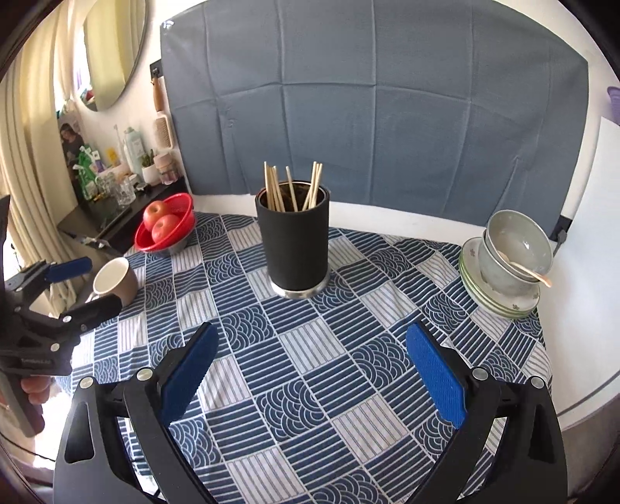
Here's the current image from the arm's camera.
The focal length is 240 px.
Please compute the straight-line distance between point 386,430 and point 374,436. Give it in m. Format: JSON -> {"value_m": 0.017}
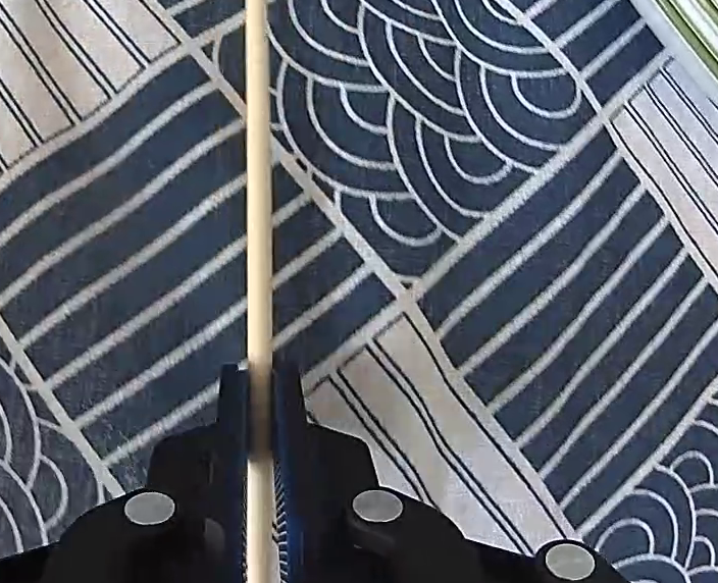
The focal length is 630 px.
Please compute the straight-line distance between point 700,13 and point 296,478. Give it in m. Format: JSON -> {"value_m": 0.124}
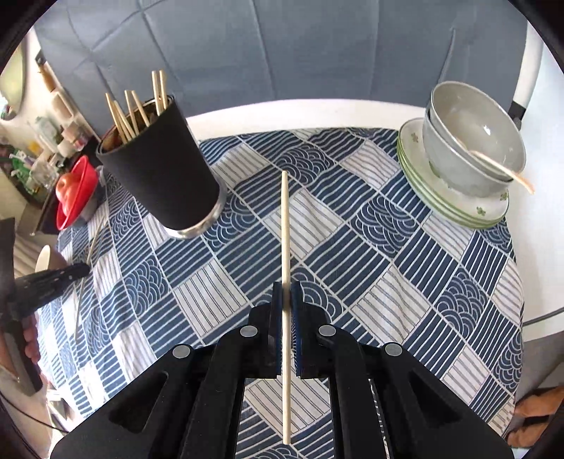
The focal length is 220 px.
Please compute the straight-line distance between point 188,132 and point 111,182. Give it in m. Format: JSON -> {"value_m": 0.360}
